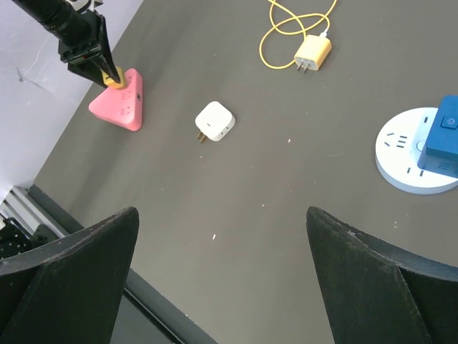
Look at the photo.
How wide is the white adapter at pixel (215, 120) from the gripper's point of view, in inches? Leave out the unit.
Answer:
2.7
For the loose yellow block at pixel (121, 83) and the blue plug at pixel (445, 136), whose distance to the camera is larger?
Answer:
loose yellow block
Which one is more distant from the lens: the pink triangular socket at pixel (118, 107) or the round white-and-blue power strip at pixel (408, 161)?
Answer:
pink triangular socket
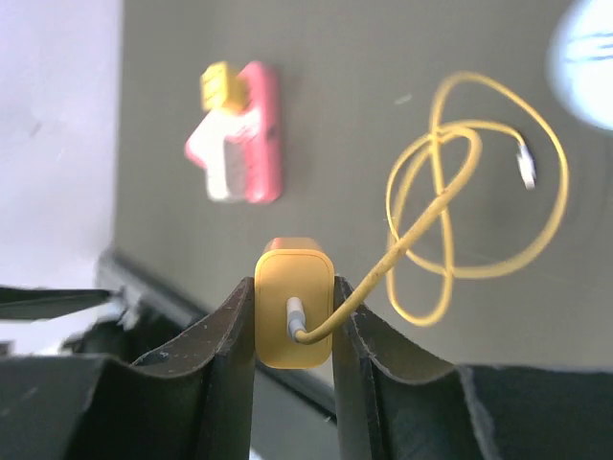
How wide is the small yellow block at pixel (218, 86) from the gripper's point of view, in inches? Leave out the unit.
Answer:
1.9
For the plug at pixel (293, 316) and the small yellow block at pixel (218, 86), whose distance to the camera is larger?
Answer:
small yellow block
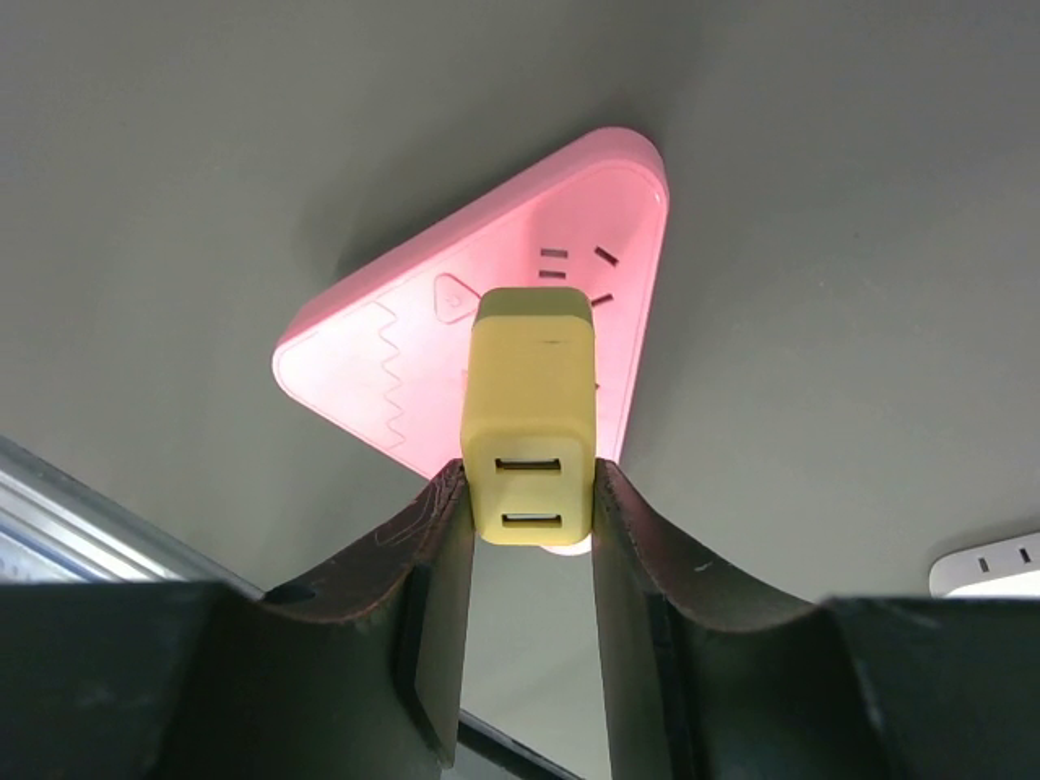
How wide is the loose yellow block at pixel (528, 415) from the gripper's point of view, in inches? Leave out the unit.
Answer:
1.0
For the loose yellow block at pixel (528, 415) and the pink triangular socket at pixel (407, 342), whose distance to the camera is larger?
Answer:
pink triangular socket
